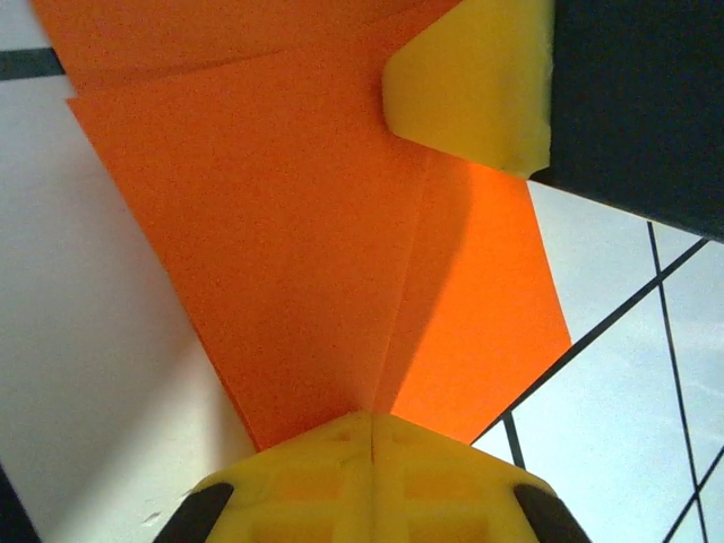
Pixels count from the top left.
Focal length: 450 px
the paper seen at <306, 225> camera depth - 8.9 centimeters
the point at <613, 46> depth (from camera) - 6.4 centimeters
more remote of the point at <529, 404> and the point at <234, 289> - the point at <529, 404>
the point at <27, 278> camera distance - 6.4 centimeters
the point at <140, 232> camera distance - 7.2 centimeters
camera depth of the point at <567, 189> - 7.3 centimeters
